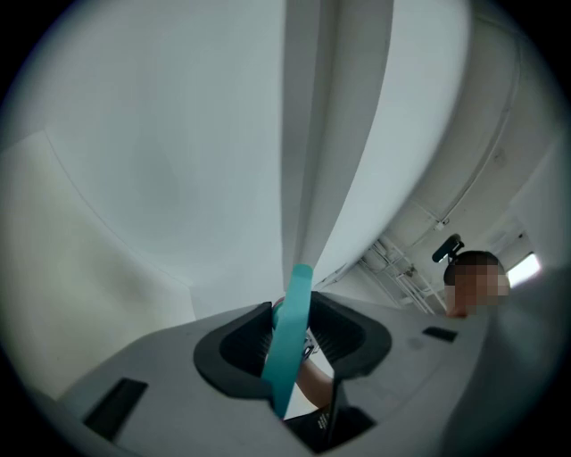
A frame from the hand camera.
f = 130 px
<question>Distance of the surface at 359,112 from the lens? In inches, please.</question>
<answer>9.2 inches</answer>
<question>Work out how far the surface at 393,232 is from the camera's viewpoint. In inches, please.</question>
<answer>68.1 inches</answer>
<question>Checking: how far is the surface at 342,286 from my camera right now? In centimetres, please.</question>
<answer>228.6 centimetres</answer>
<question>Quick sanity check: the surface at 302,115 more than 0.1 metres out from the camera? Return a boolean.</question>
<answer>True</answer>
